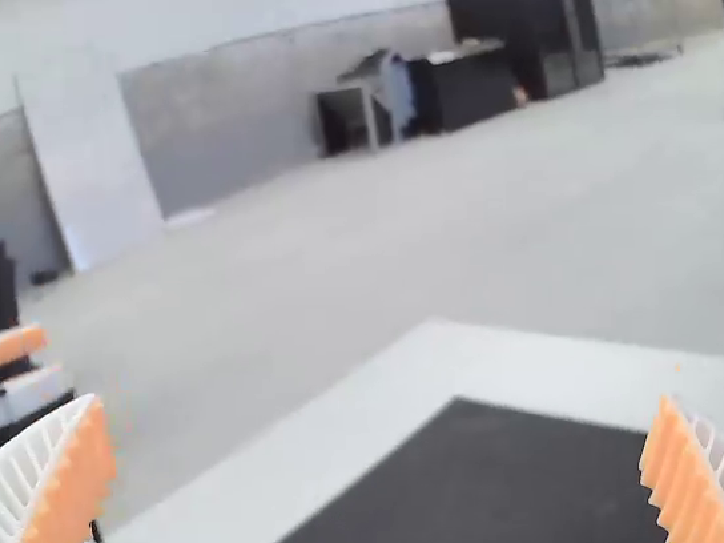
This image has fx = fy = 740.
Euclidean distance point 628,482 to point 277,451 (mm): 535
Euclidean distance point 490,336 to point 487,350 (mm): 61
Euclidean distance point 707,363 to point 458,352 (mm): 452
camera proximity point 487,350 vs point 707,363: point 707,363
